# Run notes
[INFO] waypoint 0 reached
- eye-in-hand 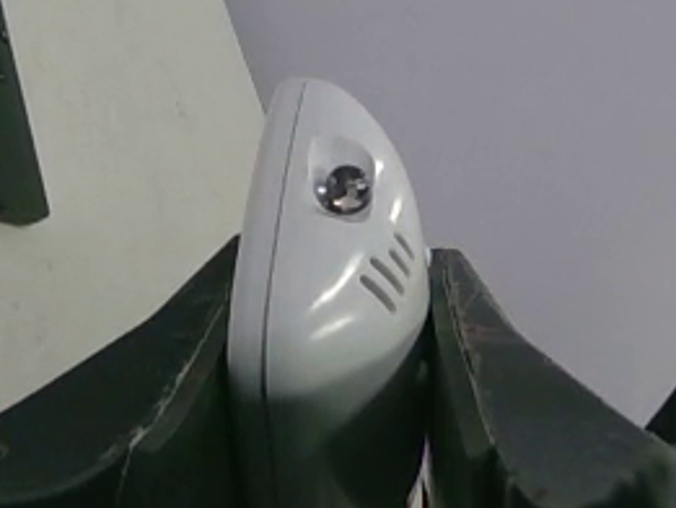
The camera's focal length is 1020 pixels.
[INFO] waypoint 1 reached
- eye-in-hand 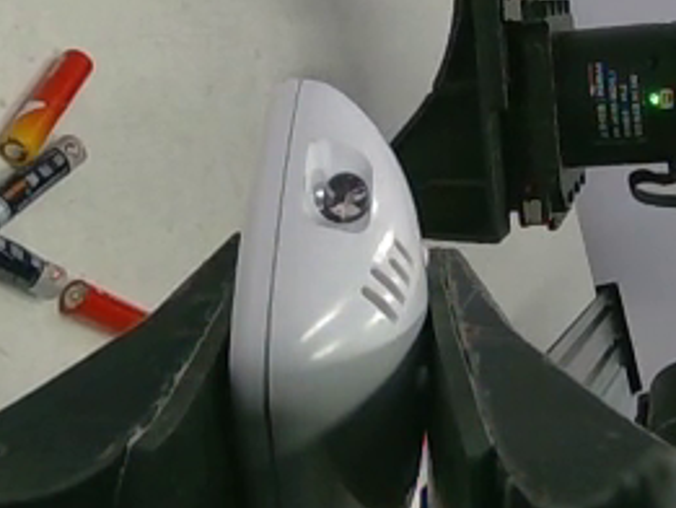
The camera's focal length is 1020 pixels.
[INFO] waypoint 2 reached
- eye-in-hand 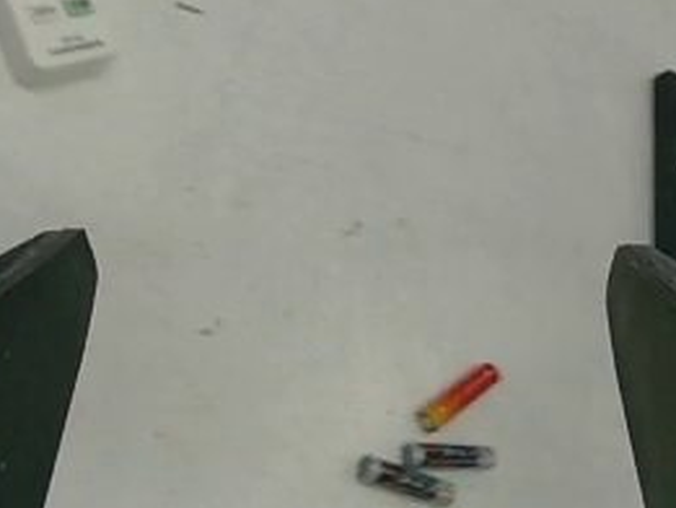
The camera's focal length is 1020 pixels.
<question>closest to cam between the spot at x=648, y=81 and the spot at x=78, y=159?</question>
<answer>the spot at x=78, y=159</answer>
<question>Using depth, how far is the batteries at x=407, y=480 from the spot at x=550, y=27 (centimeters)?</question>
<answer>25.8 centimetres</answer>
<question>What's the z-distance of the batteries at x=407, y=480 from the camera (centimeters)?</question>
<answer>40.4 centimetres</answer>
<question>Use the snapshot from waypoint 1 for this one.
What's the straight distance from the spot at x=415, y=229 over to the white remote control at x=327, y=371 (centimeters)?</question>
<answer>2.1 centimetres</answer>
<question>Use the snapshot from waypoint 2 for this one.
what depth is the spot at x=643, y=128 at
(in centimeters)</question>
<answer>55.4 centimetres</answer>
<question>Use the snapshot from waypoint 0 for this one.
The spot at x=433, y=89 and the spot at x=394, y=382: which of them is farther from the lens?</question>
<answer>the spot at x=433, y=89</answer>
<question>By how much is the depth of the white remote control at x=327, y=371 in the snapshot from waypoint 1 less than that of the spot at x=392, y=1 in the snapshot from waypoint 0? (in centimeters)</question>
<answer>76.3 centimetres</answer>
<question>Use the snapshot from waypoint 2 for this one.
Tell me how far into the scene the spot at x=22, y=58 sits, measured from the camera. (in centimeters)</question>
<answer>35.2 centimetres</answer>
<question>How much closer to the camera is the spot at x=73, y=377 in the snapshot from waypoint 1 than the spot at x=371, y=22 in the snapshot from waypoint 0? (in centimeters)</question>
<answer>77.2 centimetres</answer>
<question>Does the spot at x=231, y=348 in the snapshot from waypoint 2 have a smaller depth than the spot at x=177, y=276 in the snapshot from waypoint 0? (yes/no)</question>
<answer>yes</answer>
